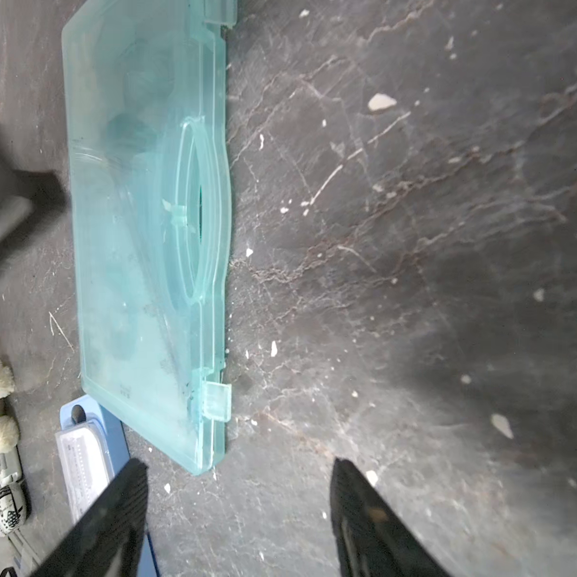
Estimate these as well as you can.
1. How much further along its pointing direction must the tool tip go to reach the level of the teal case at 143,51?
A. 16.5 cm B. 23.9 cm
A. 16.5 cm
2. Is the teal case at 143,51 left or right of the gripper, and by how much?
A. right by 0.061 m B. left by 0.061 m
B. left by 0.061 m
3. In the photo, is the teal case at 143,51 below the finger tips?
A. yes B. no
B. no
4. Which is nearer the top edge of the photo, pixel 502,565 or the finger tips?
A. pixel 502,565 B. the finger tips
B. the finger tips
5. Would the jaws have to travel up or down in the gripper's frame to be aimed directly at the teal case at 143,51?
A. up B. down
A. up
